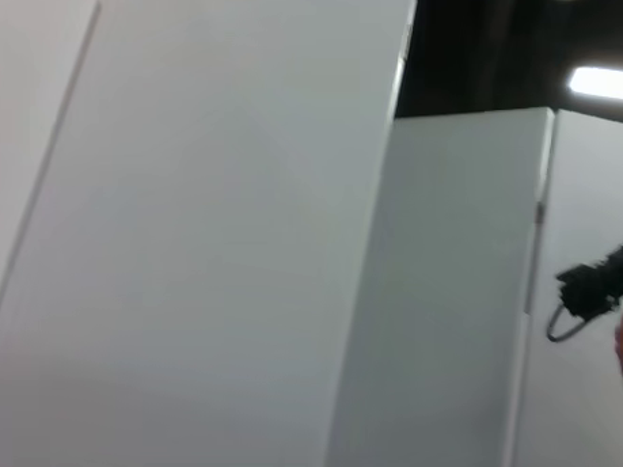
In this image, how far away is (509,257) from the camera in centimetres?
149.2

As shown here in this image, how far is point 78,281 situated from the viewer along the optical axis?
35.73 inches

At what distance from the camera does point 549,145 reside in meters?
1.566

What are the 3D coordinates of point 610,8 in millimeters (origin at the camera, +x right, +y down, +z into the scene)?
(1619, -1220, 4564)

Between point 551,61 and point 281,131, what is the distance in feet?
15.362

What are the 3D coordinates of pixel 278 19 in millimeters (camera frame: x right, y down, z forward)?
(-41, -267, 1038)

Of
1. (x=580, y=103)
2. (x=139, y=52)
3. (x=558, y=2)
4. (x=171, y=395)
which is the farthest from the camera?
(x=580, y=103)

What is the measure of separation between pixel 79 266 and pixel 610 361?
0.921 m

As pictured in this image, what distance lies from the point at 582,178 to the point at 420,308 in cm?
38.6

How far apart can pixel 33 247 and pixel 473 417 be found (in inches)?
31.44

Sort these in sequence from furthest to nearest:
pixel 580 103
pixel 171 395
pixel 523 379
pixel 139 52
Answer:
pixel 580 103
pixel 523 379
pixel 139 52
pixel 171 395

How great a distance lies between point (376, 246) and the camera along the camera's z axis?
5.286ft

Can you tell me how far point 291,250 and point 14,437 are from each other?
349mm

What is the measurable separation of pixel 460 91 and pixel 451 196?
403.9 cm

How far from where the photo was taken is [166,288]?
0.907m

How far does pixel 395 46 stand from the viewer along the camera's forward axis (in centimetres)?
103.1

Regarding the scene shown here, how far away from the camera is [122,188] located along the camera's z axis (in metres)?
0.950

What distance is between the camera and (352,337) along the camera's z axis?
1537 mm

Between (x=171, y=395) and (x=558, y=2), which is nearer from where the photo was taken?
(x=171, y=395)

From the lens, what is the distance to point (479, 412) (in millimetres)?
1387

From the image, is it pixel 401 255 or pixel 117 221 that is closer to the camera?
pixel 117 221

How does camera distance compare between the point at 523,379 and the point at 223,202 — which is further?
the point at 523,379

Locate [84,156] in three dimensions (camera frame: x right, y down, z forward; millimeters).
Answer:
(-263, -89, 962)
